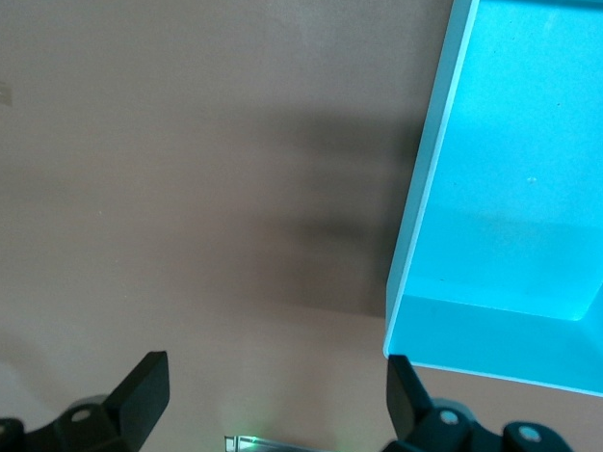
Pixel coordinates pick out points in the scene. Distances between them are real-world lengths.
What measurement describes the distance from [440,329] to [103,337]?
0.440 metres

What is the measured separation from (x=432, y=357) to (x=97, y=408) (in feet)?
0.974

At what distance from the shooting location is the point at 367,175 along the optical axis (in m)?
0.372

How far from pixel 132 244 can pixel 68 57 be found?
204mm

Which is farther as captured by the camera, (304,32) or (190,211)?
(190,211)

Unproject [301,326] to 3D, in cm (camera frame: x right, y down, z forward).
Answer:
(0.1, 12.4, 46.0)

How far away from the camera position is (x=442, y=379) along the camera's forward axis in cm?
46.7

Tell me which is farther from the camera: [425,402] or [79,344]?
[79,344]

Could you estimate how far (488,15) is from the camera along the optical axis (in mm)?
304

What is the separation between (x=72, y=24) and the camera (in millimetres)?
349

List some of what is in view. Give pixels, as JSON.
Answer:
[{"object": "box wall", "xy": [421, 226]}]

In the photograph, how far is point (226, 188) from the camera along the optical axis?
0.397 meters

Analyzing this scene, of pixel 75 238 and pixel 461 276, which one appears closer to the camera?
pixel 461 276

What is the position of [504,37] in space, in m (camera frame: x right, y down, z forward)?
(0.170, -0.158, 0.308)

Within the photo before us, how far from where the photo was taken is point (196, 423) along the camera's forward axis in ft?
1.853

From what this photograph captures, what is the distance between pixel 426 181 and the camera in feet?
0.886

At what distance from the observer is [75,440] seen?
0.096 m

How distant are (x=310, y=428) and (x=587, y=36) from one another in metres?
0.553
